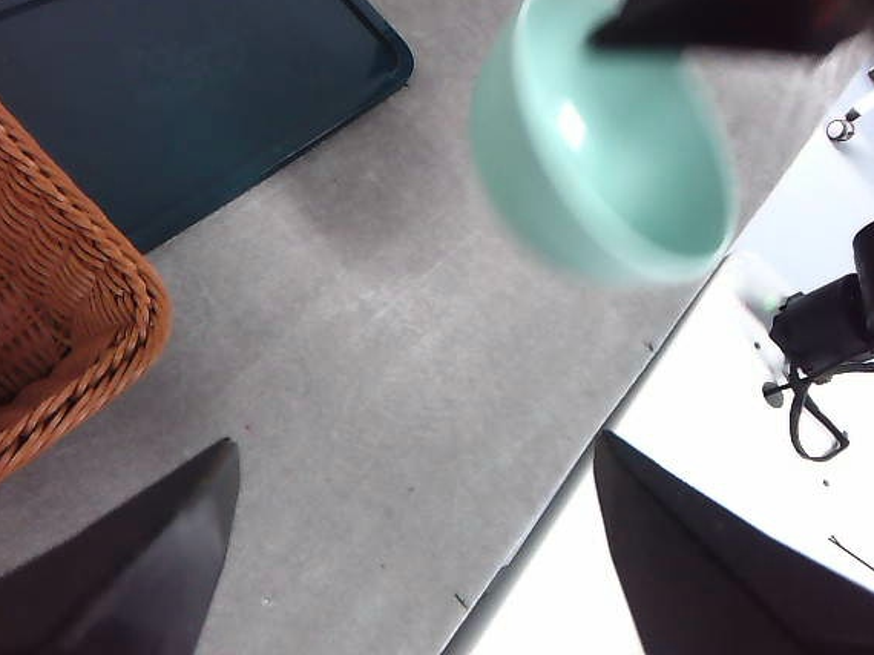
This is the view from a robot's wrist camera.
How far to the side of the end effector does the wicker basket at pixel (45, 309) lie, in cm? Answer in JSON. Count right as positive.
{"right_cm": -17.4}
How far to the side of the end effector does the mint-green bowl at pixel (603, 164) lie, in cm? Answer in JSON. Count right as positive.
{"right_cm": 9.2}
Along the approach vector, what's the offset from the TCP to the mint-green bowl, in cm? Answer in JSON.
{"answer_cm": 24.6}
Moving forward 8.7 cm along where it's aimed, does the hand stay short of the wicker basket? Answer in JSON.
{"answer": true}
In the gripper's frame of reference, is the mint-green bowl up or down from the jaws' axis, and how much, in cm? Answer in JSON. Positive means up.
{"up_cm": 0.6}
